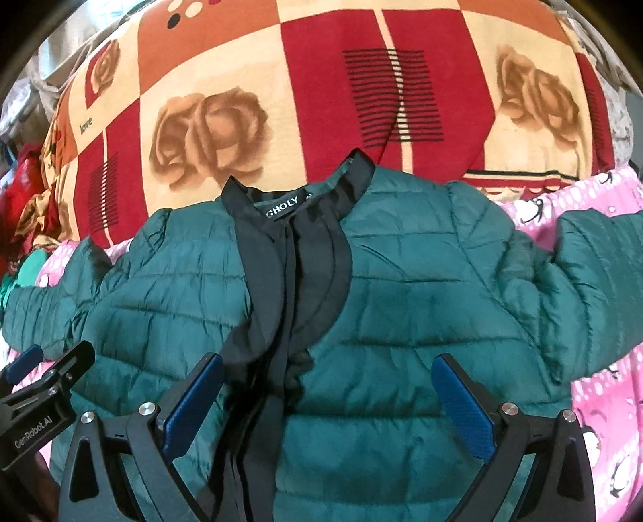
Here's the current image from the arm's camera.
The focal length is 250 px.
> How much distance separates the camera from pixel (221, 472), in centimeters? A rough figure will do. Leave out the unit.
10
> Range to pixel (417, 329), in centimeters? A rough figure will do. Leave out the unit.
16
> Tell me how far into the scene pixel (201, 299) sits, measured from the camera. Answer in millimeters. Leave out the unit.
185
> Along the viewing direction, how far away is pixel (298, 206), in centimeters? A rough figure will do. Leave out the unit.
24
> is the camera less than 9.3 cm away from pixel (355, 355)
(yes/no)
No.
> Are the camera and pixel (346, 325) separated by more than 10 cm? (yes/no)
Yes.
